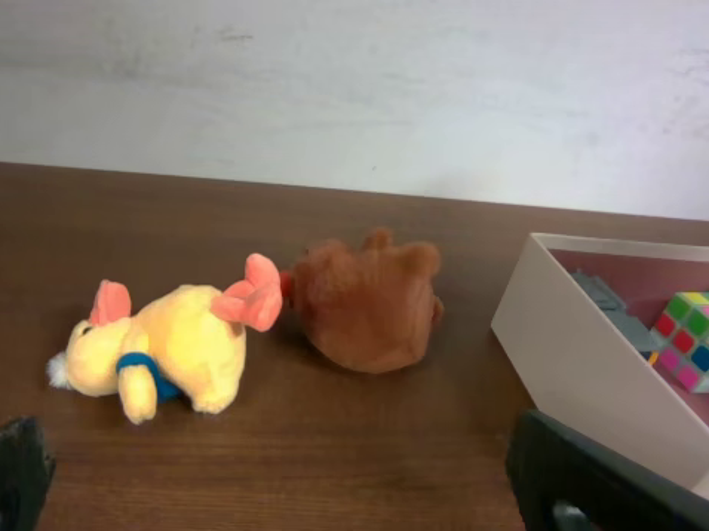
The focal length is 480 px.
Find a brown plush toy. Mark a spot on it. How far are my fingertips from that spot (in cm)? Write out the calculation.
Where the fingertips would meet: at (279, 439), depth: about 9.5 cm
Brown plush toy: at (359, 291), depth: about 32.8 cm
Forward = object depth - fingertip depth = 32.8 - 9.5 = 23.3 cm
Right of the fingertips: about 5.2 cm
Down from the fingertips: about -1.8 cm
Straight-line distance = sqrt(forward^2 + right^2 + down^2) = sqrt(23.3^2 + 5.2^2 + (-1.8)^2) = 23.9 cm
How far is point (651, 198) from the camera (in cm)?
65.6
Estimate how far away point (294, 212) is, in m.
0.569
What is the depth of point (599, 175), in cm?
63.8
